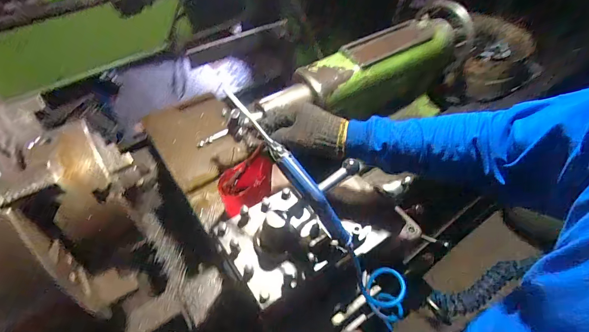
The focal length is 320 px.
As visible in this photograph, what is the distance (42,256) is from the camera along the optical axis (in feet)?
1.236

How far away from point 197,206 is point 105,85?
131.7cm

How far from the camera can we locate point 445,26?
913 mm

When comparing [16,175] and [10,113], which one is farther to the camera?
[10,113]

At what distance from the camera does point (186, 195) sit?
726 millimetres

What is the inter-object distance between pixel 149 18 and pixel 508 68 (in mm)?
1435

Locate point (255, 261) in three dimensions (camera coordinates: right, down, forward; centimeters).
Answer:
(-5.4, 13.3, 44.6)

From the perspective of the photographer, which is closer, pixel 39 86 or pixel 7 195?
pixel 7 195

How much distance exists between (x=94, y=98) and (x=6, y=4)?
535mm

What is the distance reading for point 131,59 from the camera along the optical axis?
1.574m

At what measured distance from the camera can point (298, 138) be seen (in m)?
0.520

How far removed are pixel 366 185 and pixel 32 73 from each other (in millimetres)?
1788

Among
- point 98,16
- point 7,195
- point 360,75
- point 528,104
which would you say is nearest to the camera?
point 7,195

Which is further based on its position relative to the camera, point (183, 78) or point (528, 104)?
point (183, 78)

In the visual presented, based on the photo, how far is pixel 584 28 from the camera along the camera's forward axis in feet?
3.629

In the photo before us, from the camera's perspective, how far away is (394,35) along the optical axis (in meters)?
0.877

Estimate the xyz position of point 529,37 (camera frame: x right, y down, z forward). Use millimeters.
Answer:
(790, -430, 1100)

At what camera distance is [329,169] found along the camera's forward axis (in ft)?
1.798

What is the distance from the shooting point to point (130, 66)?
160.8cm

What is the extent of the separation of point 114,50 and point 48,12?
323mm

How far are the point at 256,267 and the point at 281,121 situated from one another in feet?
0.792

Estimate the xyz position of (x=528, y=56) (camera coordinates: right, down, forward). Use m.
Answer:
(0.800, -0.372, 1.117)

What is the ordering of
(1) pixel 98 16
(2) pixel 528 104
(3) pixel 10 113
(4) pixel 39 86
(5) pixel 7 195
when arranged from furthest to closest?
1. (4) pixel 39 86
2. (1) pixel 98 16
3. (3) pixel 10 113
4. (2) pixel 528 104
5. (5) pixel 7 195
